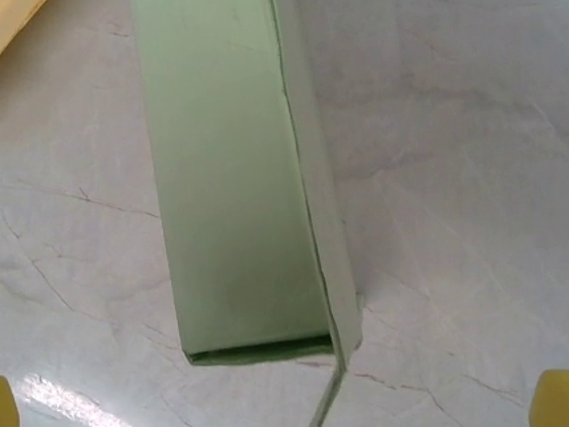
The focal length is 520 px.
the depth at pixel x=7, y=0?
Pixel x=7, y=0 sits about 25.2 centimetres away.
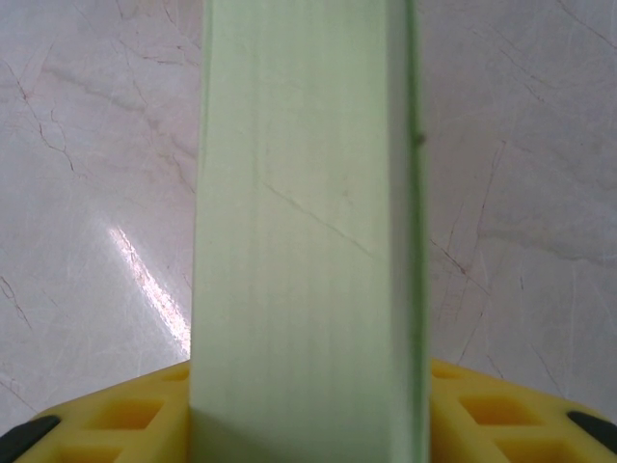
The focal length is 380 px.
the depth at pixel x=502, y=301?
Pixel x=502, y=301 sits about 15.5 centimetres away.
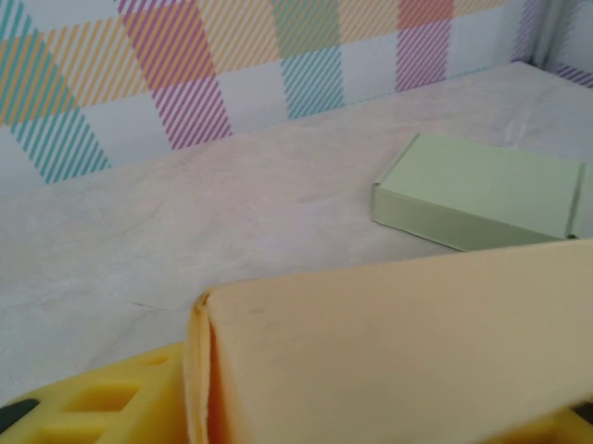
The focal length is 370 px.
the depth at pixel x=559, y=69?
Pixel x=559, y=69 sits about 57.9 centimetres away.
